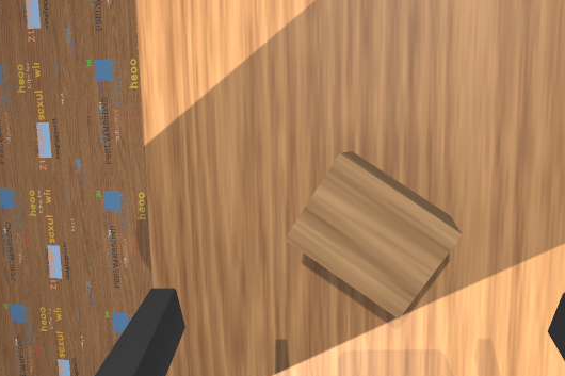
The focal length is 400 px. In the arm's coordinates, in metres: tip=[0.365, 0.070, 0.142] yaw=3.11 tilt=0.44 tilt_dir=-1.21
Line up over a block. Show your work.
Block: pixel (373, 232)
Spot straight below the gripper: (382, 239)
Offset right in the picture ≈ -0.004 m
Offset up in the picture ≈ 0.003 m
Picture right, in the arm's axes = (cos(yaw), sin(yaw)) = (cos(3.11), sin(3.11)) = (-1.000, 0.032)
Picture up, in the arm's axes = (-sin(yaw), cos(yaw)) = (-0.032, -1.000)
Move = offset right · picture right + offset up · picture up = -0.004 · (-1.000, 0.032) + 0.003 · (-0.032, -1.000) = (0.004, -0.003) m
Target = tip + move = (0.365, 0.070) + (0.004, -0.003) = (0.369, 0.067) m
Distance to move = √(0.004² + (-0.003)²) = 0.005 m
Lined up to begin with (within 0.02 m)? 0.005 < 0.02, so yes
